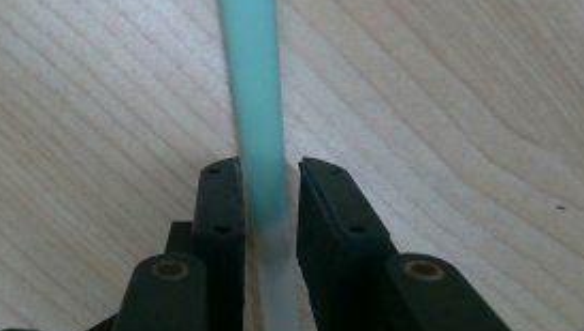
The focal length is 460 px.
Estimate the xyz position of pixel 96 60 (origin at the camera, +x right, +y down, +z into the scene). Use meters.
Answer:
(-0.048, -0.026, 0.109)

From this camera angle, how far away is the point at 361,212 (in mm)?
82

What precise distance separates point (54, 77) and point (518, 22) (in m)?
0.122

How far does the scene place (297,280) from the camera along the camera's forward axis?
0.355 feet

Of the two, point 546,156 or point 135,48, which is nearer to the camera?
point 135,48

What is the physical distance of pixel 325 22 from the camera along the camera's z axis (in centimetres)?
12.1

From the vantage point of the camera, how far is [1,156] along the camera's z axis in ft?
0.343

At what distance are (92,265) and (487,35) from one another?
0.119 metres

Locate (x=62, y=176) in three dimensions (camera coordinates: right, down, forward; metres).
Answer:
(-0.057, 0.003, 0.108)

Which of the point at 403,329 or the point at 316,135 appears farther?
the point at 316,135

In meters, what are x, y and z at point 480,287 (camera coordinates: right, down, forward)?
(0.050, 0.032, 0.130)

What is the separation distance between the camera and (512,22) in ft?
0.433

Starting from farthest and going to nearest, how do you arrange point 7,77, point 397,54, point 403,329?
1. point 397,54
2. point 7,77
3. point 403,329

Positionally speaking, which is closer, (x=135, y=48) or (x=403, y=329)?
(x=403, y=329)

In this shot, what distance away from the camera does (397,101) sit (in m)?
0.125

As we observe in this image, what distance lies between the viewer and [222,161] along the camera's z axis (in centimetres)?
10.8

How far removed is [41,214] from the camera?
107 millimetres

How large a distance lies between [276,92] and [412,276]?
0.057 meters

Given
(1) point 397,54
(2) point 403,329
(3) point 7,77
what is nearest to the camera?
(2) point 403,329

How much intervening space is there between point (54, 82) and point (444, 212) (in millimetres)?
105

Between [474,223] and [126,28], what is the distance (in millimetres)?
103

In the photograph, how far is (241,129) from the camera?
10.8cm

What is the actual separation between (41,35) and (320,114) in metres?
0.073
